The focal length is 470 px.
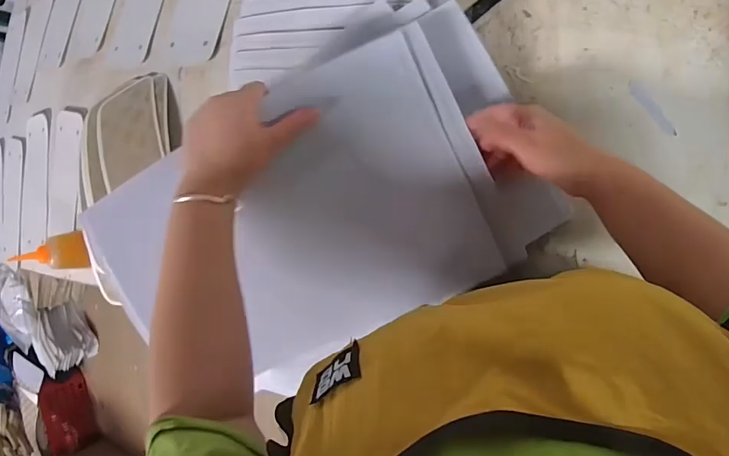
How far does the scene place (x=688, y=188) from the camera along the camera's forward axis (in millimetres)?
419

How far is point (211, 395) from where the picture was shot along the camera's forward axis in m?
0.344

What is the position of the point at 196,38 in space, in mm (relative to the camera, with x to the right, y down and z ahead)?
(-272, -280, 646)

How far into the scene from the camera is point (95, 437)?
1807 mm

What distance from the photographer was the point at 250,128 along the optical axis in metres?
0.399

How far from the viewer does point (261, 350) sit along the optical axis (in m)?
0.539

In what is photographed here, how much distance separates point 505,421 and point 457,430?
0.076 feet

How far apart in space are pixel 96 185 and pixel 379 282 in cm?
49.7

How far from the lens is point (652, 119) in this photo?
42.8 cm

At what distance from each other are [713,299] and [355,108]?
1.186ft

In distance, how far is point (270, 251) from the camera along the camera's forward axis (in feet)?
1.660

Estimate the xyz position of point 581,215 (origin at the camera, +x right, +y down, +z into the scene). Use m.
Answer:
(0.243, -0.014, 0.488)

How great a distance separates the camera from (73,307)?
5.838 feet

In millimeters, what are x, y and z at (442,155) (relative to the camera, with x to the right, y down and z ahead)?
(75, -70, 446)

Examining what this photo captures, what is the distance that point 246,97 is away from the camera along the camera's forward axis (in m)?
0.391
